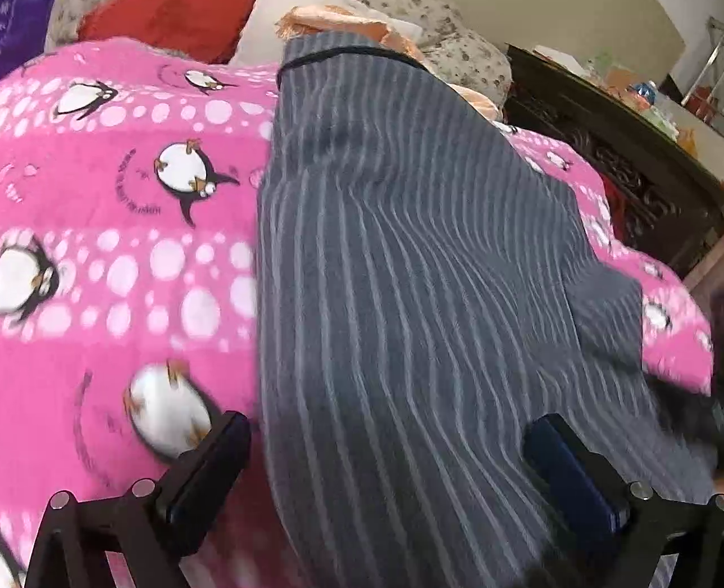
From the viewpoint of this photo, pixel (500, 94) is 83.0 centimeters away.
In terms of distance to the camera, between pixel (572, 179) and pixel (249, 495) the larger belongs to pixel (572, 179).
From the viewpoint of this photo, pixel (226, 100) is 19.4 centimeters away.
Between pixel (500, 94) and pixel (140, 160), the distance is 98.9 centimeters.
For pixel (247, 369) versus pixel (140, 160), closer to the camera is pixel (247, 369).
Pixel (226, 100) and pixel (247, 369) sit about 17.9 centimeters from each other.
